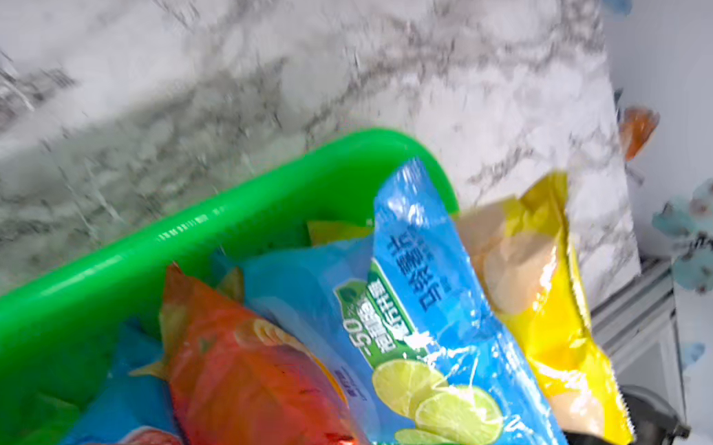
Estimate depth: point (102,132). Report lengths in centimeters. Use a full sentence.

Relative to the camera, point (102,132) sits at a depth of 32.0 cm.

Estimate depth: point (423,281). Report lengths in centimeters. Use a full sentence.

Relative to the camera, point (423,281) sits at a depth of 20.5 cm.

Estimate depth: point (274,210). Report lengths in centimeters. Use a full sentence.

Relative to the camera, point (274,210) sits at a depth of 30.0 cm.

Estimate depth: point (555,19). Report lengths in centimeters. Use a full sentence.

Relative to the camera, point (555,19) sits at a depth of 56.5 cm.

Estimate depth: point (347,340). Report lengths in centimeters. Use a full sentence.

Relative to the camera, point (347,340) sits at a depth of 22.1 cm.

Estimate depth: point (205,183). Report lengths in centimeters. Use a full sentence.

Relative to the camera, point (205,183) sits at a depth of 35.4 cm.

